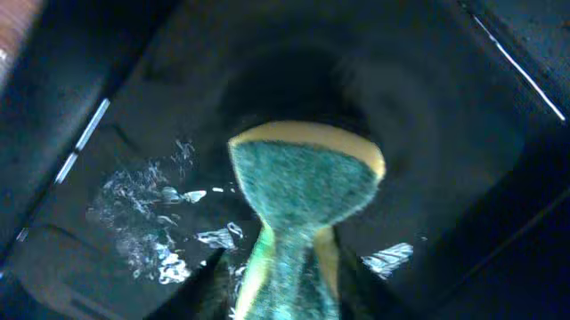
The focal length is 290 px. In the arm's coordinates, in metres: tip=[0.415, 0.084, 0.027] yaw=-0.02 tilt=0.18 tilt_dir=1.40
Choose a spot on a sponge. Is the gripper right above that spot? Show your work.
Sponge: at (303, 186)
Spot straight below the gripper: (282, 259)
Offset right in the picture ≈ 0.005 m
Offset up in the picture ≈ 0.027 m
Picture right, in the arm's axes = (cos(yaw), sin(yaw)) = (cos(-0.02), sin(-0.02)) = (1.000, -0.020)
Picture up, in the arm's axes = (-sin(yaw), cos(yaw)) = (0.020, 1.000)
Move = offset right * picture right + offset up * picture up = 0.005 * (1.000, -0.020) + 0.027 * (0.020, 1.000) = (0.006, 0.027) m
Target = tip + move = (0.415, 0.084) + (0.006, 0.027) = (0.421, 0.111) m
Distance to move = sqrt(0.006^2 + 0.027^2) = 0.028 m
Lined up (within 0.02 m)? 0.028 >= 0.02, so no
